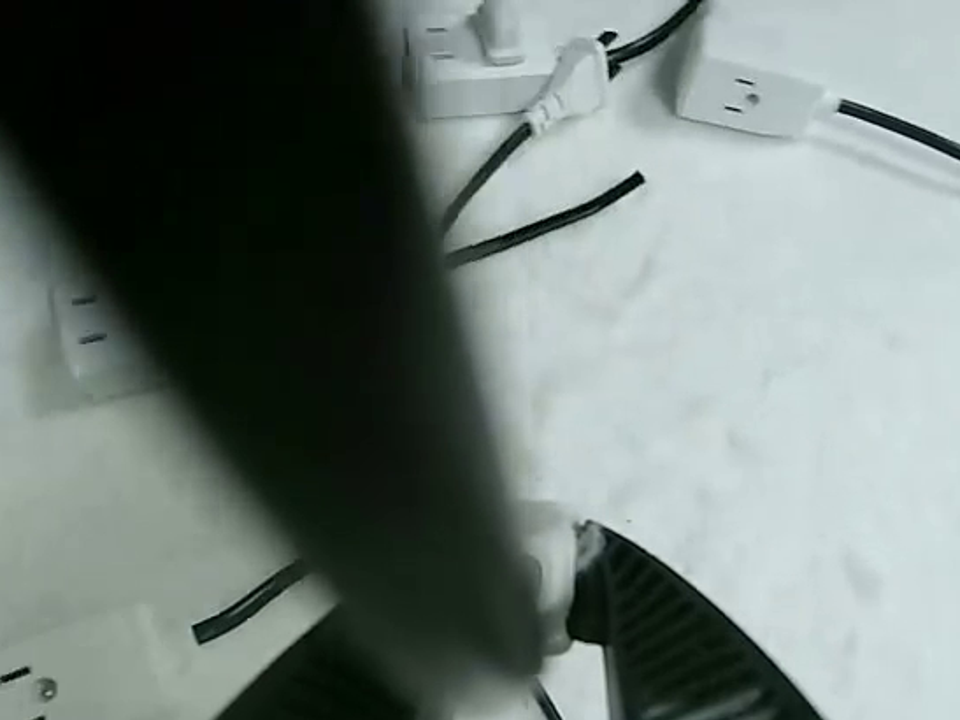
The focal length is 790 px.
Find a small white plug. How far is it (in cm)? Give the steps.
Location: (574, 92)
Edges: (550, 78), (600, 107)
Span in pixels = sqrt((600 - 550)^2 + (107 - 78)^2) = 58 px
True span ≈ 2.1 cm
Distance from the camera = focal length * true span / span in pixels = 790 * 2.1 / 58 = 28.6 cm
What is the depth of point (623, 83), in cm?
29.0
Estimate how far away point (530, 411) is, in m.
0.241
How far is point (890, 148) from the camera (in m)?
0.300
